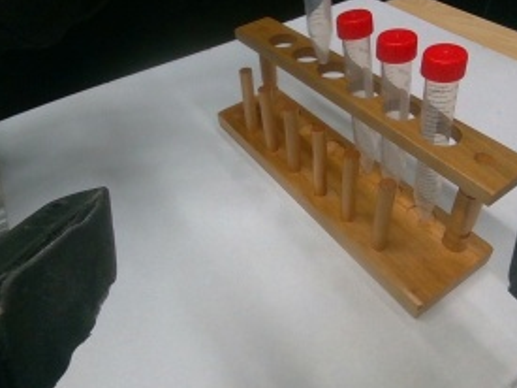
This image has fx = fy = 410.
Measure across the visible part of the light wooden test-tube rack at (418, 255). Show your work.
Actual size ≈ 24.0 cm
Opposite edges: (233, 106), (491, 248)
Apparent size = √((491 − 233)² + (248 − 106)²) = 294 px
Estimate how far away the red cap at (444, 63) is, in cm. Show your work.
Actual size ≈ 2.0 cm
Opposite edges: (422, 63), (467, 63)
Apparent size = 467 − 422 = 45 px
Depth = focal length × actual size ÷ apparent size = 410 × 2.0 ÷ 45 = 18.2 cm
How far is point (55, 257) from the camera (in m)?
0.066
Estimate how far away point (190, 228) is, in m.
0.303
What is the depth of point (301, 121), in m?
0.359
